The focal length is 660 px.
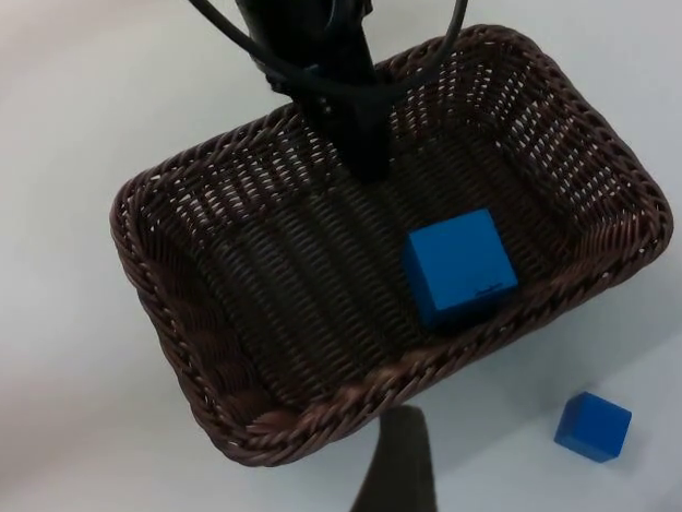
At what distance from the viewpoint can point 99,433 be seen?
1.311 ft

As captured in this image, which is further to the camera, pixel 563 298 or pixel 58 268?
pixel 58 268

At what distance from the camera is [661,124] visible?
498 millimetres

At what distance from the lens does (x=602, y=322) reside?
0.435 metres

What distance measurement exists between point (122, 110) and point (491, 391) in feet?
1.069

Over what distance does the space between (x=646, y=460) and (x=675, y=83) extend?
0.942 feet

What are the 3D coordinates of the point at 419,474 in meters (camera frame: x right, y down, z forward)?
(0.011, 0.030, 0.091)

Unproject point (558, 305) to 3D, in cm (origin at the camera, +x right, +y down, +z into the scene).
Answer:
(11.8, 2.7, 36.2)

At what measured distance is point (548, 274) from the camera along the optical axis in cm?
43.7

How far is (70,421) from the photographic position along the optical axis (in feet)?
1.318

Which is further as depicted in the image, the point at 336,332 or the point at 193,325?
the point at 336,332

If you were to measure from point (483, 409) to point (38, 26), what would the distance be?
0.433 meters

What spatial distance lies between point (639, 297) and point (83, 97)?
16.34 inches

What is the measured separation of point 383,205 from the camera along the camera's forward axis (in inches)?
17.93

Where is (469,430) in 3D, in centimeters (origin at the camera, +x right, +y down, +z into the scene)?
(7.9, 10.7, 40.5)

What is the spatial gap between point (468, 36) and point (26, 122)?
1.036ft

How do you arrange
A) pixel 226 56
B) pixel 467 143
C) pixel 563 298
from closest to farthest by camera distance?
pixel 563 298 → pixel 467 143 → pixel 226 56

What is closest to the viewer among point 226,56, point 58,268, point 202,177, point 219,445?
point 219,445

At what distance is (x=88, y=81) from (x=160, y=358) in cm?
22.3

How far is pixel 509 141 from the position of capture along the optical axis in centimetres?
46.8

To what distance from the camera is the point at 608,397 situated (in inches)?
16.35

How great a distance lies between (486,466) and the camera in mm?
397

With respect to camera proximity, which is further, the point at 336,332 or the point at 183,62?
the point at 183,62
